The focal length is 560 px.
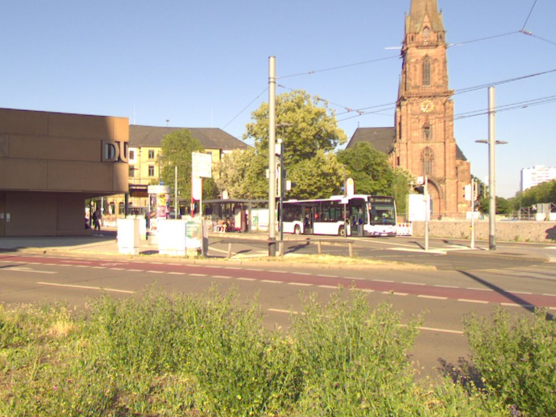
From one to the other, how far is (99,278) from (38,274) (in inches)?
83.2

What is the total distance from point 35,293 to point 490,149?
21547 mm

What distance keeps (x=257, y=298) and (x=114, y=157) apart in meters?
26.2

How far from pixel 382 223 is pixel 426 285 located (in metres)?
25.5

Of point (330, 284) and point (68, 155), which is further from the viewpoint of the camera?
point (68, 155)

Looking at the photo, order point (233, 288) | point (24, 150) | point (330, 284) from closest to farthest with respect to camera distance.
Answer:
point (233, 288), point (330, 284), point (24, 150)

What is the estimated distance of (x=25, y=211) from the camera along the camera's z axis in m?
34.8

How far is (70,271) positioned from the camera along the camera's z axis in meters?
14.9

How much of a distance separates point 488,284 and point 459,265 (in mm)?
6827

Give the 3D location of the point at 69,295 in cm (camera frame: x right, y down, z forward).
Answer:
(-404, 164, 1043)

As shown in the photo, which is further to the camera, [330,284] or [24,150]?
[24,150]

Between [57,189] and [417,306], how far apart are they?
27.5 m

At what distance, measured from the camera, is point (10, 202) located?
34.3 meters

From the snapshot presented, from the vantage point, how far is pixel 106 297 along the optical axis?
10.5m

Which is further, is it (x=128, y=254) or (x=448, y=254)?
(x=448, y=254)

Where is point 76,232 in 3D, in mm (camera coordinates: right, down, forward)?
(-13709, 1591, 36881)

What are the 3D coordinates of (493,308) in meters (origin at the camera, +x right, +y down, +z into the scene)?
(3.59, 1.65, 10.18)

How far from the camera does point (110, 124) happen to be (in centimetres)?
3433

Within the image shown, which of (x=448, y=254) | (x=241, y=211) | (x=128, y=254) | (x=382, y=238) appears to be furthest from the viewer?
(x=241, y=211)

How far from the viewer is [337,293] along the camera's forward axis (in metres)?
11.6

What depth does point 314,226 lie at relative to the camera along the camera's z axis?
4315cm

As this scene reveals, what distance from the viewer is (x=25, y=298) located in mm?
9988

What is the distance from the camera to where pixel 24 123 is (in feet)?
104
